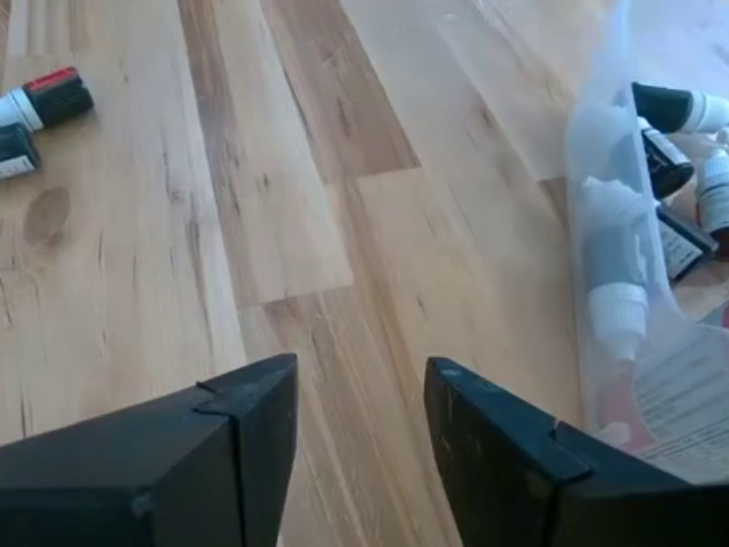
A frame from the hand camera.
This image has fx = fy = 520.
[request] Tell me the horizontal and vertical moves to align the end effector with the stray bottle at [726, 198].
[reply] Jog 5.3 inches right and 0.8 inches up.
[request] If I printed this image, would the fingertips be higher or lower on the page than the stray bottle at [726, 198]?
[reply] The fingertips are lower in the image.
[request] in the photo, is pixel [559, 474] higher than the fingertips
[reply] No.
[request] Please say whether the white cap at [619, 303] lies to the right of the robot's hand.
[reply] Yes.
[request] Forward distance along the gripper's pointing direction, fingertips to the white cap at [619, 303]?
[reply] 2.0 inches ahead.
